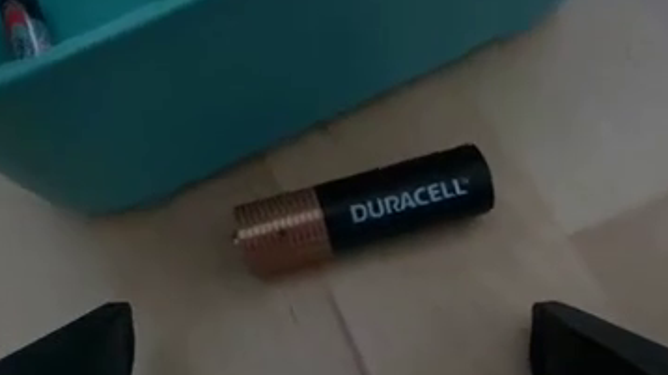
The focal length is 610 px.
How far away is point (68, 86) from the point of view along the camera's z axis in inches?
3.18

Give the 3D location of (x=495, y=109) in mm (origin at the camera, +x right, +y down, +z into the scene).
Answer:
(34, -17, 137)

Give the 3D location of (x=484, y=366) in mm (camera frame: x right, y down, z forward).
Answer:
(27, 33, 113)

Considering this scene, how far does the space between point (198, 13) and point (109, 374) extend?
0.06 meters

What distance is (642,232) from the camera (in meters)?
0.12

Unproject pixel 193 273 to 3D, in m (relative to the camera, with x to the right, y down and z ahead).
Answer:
(-0.029, 0.018, 0.123)

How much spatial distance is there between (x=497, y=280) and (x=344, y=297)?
0.03 metres

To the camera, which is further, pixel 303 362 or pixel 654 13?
pixel 654 13

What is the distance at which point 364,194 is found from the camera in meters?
0.11

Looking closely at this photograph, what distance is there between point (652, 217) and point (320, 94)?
69 millimetres

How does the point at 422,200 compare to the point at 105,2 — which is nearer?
the point at 422,200

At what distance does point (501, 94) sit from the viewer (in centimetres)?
13.8

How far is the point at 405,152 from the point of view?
0.435 feet

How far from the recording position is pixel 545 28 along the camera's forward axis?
145 millimetres

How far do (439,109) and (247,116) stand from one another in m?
0.05

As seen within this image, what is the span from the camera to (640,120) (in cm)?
13.4

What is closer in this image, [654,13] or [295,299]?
[295,299]

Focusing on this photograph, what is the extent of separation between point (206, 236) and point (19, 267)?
0.04 meters

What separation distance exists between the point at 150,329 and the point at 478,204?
0.223ft

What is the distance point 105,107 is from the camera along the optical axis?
0.09 meters

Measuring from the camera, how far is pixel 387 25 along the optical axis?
109 millimetres
